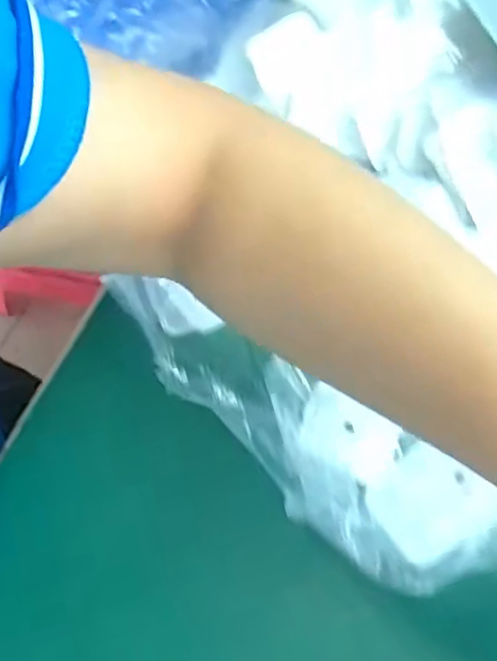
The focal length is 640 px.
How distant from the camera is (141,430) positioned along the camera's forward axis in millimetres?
332

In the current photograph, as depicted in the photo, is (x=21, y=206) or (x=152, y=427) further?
(x=152, y=427)

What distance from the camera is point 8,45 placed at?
0.155 meters

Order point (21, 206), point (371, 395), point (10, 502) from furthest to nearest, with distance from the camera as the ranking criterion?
point (10, 502) → point (371, 395) → point (21, 206)

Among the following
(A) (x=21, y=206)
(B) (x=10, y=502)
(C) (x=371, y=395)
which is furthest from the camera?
(B) (x=10, y=502)

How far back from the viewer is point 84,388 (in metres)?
0.321

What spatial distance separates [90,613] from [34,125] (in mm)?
245

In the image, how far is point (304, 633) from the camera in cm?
32.5

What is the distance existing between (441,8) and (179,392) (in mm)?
250

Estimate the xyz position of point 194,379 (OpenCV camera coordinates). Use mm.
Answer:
(-28, 25, 326)

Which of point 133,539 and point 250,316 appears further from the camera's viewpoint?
point 133,539

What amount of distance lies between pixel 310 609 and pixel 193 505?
0.250 ft

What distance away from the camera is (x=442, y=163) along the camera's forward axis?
1.142ft

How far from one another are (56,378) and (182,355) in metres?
0.065

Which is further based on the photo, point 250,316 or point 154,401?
point 154,401

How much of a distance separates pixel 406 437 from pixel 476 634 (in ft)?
0.320

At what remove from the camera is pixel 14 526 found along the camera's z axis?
30.9 centimetres

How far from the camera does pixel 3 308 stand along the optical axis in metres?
1.011

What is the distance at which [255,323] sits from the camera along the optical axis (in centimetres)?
24.0

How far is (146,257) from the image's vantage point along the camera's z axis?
226 mm

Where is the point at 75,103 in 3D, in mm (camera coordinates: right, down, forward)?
(-49, -65, 174)

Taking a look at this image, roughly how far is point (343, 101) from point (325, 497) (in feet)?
0.693

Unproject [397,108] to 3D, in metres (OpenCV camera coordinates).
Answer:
(0.079, -0.120, 0.349)
